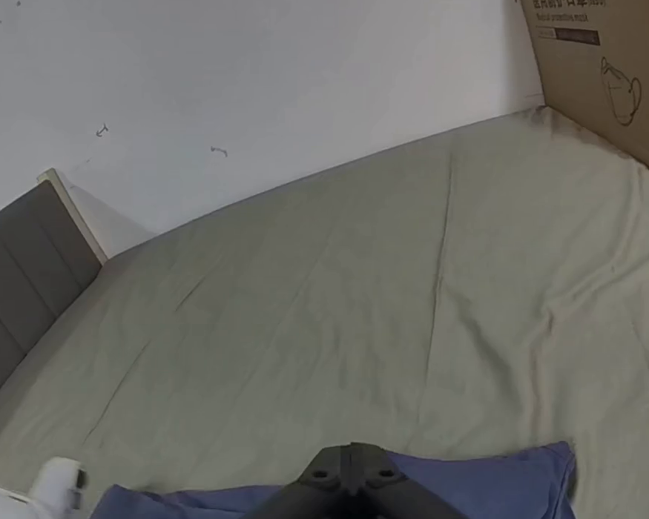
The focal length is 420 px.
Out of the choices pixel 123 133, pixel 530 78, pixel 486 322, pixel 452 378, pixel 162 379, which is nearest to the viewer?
pixel 452 378

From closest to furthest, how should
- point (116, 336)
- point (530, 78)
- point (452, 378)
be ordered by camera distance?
1. point (452, 378)
2. point (116, 336)
3. point (530, 78)

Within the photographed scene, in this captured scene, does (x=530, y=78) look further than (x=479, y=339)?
Yes

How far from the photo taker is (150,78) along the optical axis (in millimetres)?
1091

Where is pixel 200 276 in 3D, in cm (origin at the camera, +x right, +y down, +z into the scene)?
(-25.8, 3.3, 85.1)

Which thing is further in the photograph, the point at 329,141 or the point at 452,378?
the point at 329,141

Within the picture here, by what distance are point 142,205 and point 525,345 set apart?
124.2 cm

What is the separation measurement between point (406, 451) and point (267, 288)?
41.2 centimetres

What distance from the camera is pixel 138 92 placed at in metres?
1.110

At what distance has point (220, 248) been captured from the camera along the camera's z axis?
3.104ft

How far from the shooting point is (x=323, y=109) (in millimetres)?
1110

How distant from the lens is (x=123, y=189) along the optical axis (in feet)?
4.172

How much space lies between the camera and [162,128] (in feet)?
3.820

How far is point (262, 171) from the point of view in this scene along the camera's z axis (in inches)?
47.69

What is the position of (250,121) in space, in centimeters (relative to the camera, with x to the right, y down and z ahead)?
(-21.1, -39.1, 114.1)

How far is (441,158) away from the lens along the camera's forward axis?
0.906 m

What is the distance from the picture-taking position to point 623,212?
48.4 centimetres

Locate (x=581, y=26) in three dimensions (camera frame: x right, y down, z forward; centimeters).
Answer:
(49.0, -46.1, 63.6)

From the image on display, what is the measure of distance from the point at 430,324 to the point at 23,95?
1450mm

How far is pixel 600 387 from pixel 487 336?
132 mm

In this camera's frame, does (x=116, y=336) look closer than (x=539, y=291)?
No

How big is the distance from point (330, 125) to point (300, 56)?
20.9 cm

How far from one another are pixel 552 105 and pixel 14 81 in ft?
5.452
